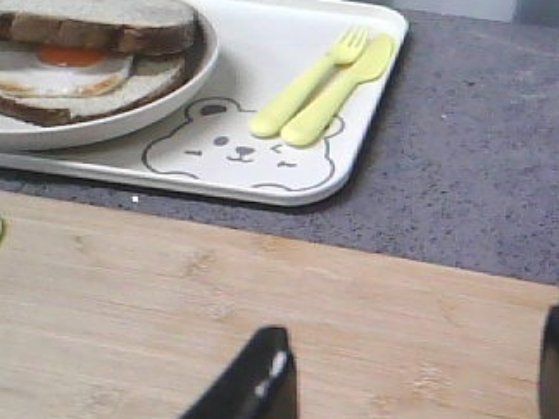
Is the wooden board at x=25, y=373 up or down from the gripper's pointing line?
Move the gripper down.
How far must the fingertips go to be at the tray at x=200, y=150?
I estimate 41.6cm.
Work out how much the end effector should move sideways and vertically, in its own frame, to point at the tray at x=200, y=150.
Go 13.1cm to the left and 11.0cm down.
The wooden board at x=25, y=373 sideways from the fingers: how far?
It comes to 16.0cm to the left.
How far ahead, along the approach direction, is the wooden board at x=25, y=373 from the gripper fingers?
It's 19.4cm.
